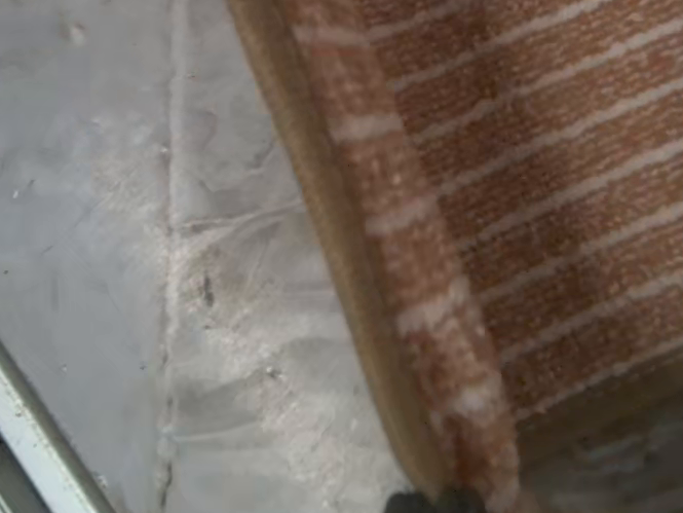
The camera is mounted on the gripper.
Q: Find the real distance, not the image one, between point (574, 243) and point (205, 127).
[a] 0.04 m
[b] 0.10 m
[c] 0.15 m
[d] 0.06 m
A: [b]
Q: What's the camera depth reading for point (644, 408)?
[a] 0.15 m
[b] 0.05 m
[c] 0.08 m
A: [a]
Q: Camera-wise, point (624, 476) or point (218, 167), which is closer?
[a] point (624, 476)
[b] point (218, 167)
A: [a]
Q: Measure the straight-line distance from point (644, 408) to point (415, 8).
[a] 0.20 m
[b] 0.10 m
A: [b]
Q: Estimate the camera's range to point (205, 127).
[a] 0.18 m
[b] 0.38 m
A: [a]
